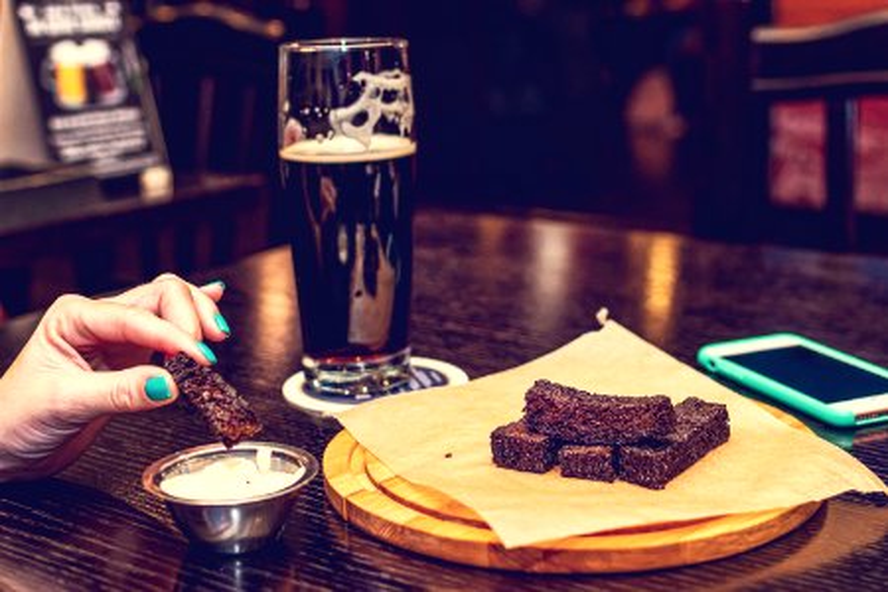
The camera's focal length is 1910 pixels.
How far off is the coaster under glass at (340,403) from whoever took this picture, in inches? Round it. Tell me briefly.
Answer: It's 39 inches away.
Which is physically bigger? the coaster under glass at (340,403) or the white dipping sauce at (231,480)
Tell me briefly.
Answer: I'd go with the coaster under glass.
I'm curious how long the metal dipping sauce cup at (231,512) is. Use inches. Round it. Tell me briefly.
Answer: I'd say 3 inches.
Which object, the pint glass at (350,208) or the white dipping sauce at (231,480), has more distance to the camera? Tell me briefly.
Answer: The pint glass is the more distant one.
